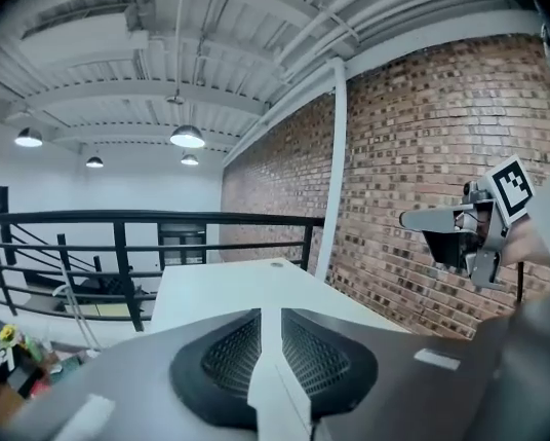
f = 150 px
1. Does the camera see point (338, 229) from a shorter distance than point (168, 233)?
Yep
2. What depth does the camera see point (248, 242) at in m?
3.15 m
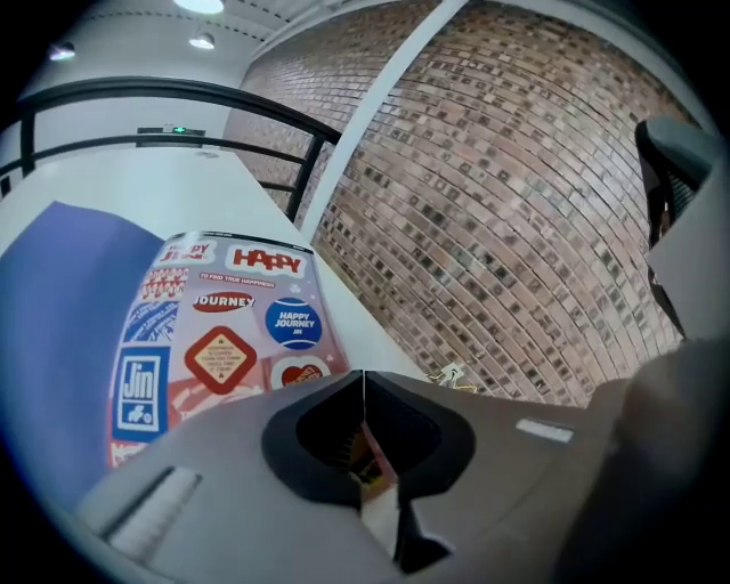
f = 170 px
3. Does the camera see point (446, 199) from a shorter distance than point (324, 254)?
Yep
4. What depth does the camera see point (379, 156) at in m?
0.77 m
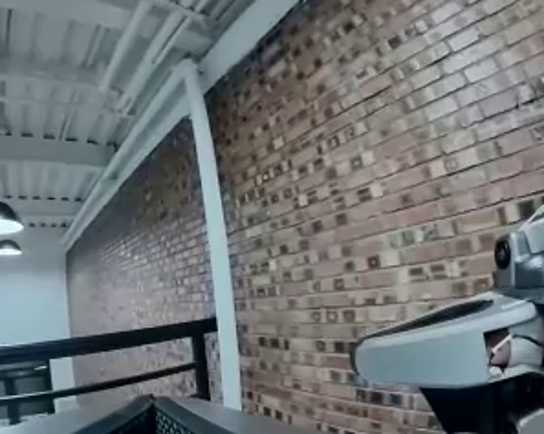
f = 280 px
5. Does the camera see point (74, 33) from a shorter distance than point (94, 74)?
Yep
6. What depth does the camera see point (310, 271) at in m?
1.20 m
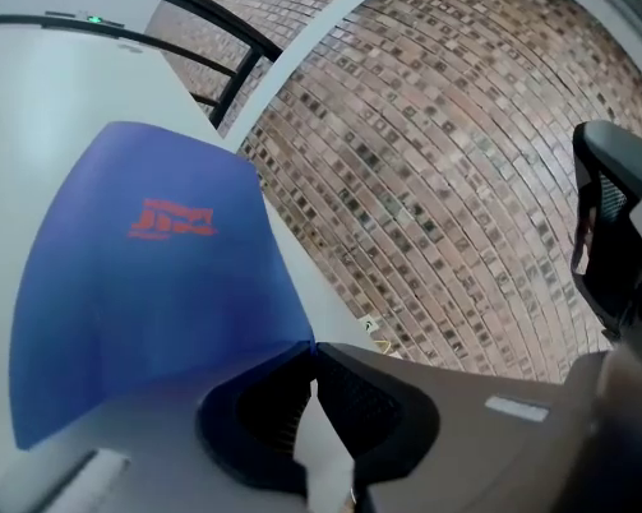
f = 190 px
7. Does the camera see point (391, 351) from a shorter distance than point (393, 87)?
Nope
8. What depth does the camera see point (440, 209) at in m?
0.65 m
